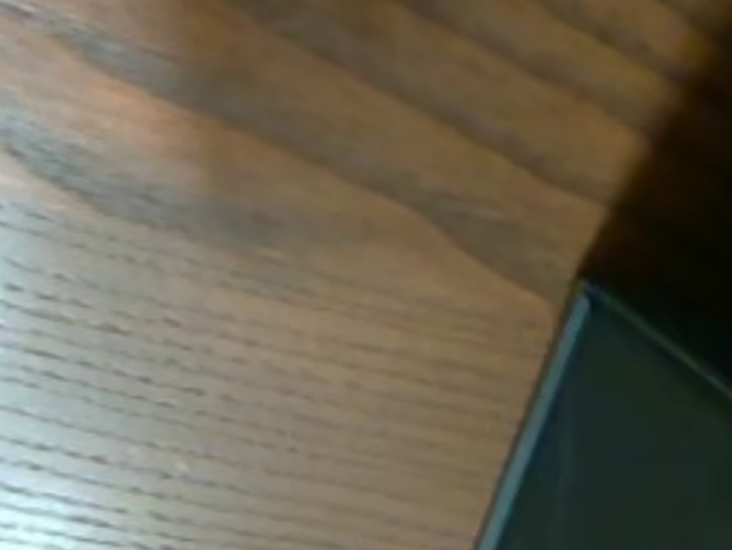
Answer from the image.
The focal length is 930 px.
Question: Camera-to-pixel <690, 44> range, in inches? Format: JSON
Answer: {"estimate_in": 6.2}

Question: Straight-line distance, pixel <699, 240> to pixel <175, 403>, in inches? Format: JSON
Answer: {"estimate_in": 3.9}

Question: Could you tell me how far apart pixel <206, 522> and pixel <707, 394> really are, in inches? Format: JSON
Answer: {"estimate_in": 3.6}

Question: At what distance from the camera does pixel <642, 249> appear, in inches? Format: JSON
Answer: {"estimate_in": 6.7}

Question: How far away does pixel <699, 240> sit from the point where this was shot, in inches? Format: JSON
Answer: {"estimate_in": 6.8}

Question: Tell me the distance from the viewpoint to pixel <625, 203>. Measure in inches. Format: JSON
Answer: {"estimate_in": 6.5}

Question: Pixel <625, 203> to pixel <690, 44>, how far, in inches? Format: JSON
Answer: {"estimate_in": 1.2}

